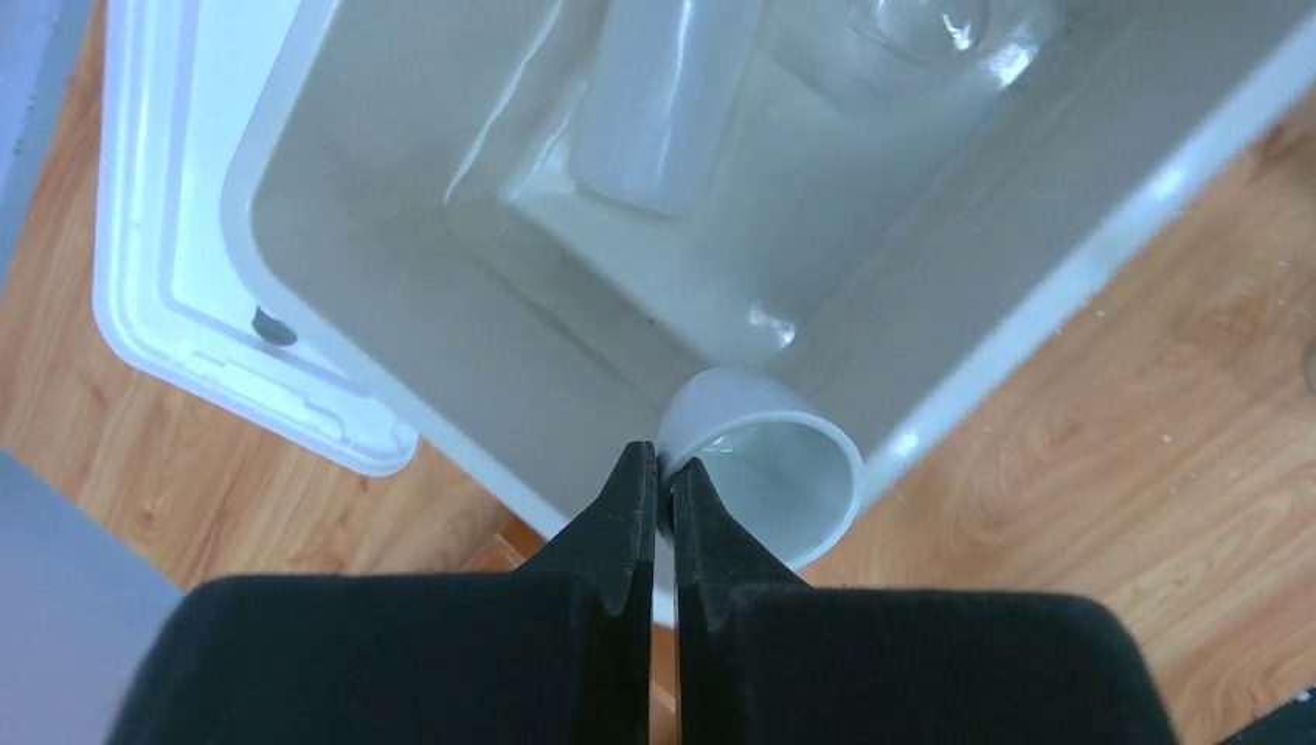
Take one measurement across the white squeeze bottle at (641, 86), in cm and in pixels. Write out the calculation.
Actual size: about 5.9 cm
Edges: (592, 72), (729, 112)
Size in pixels = sqrt((729 - 592)^2 + (112 - 72)^2) = 143 px
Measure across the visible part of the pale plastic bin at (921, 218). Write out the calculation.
Actual size: about 25.0 cm
Edges: (238, 267), (1116, 267)
Size in pixels = 1116 - 238 = 878 px
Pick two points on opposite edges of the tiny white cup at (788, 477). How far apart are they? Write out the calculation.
Actual size: about 4.8 cm
Edges: (673, 397), (853, 522)
Size in pixels = sqrt((853 - 673)^2 + (522 - 397)^2) = 219 px
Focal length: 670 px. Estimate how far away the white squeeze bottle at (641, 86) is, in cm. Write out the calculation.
Depth = focal length * actual size / size in pixels = 670 * 5.9 / 143 = 27.6 cm
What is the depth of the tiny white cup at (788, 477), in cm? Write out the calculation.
Depth = focal length * actual size / size in pixels = 670 * 4.8 / 219 = 14.7 cm
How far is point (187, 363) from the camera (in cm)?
40.3
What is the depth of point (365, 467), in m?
0.39
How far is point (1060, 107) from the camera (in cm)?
24.0
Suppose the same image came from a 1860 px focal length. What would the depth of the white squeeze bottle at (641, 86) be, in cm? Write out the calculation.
Depth = focal length * actual size / size in pixels = 1860 * 5.9 / 143 = 76.7 cm
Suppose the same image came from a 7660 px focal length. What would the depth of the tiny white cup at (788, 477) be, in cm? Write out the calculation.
Depth = focal length * actual size / size in pixels = 7660 * 4.8 / 219 = 167.9 cm
